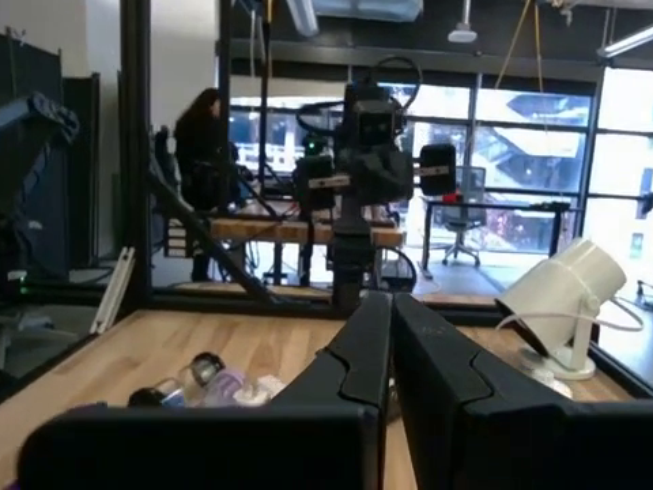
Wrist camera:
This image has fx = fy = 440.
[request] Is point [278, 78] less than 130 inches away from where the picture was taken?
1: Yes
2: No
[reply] 2
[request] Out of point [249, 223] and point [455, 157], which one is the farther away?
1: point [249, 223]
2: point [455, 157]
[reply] 1
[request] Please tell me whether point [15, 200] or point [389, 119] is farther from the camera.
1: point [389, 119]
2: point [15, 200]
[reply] 2
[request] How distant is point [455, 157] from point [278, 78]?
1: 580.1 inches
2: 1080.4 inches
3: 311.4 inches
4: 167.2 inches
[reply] 4
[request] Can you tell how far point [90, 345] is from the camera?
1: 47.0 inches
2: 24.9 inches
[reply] 2
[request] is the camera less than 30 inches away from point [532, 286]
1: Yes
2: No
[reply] 1
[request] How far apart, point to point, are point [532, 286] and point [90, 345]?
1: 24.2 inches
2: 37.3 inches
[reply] 1
